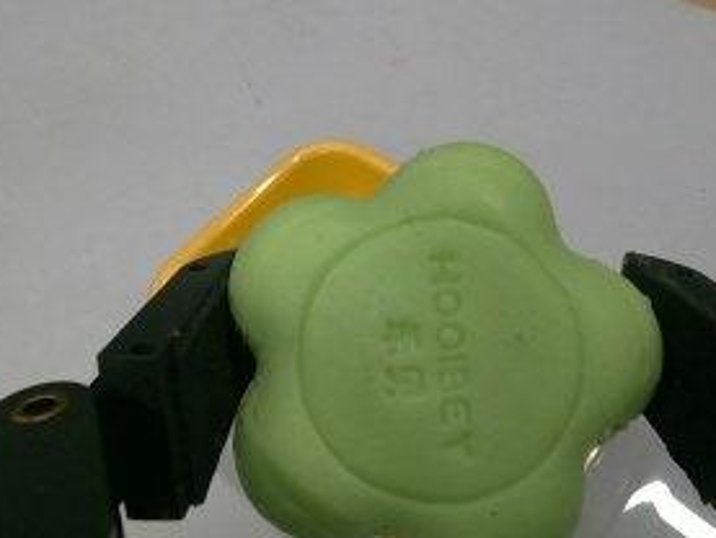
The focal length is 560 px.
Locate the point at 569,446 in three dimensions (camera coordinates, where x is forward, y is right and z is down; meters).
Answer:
(0.067, 0.026, 0.022)

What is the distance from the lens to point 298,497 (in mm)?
69

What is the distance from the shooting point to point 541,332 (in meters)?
0.068

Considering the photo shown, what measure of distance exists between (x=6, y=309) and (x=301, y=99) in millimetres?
149

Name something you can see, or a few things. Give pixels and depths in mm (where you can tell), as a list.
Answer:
- soap (438, 358): 67 mm
- dish (283, 192)

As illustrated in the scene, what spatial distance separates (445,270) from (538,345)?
1.5cm

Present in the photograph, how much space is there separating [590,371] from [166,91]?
0.849 ft

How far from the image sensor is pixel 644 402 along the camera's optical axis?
78 mm

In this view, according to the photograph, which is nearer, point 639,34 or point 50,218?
point 50,218

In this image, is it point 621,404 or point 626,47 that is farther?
point 626,47

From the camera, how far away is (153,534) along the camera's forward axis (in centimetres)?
16.6

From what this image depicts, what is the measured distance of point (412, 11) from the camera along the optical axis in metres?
0.292

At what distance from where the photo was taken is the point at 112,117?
26.8cm

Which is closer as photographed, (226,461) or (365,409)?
(365,409)

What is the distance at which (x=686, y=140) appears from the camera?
22.8 centimetres

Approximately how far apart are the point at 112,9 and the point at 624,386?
0.339m

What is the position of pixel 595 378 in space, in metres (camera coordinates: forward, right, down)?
(0.069, 0.030, 0.014)

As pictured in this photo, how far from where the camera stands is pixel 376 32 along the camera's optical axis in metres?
0.286
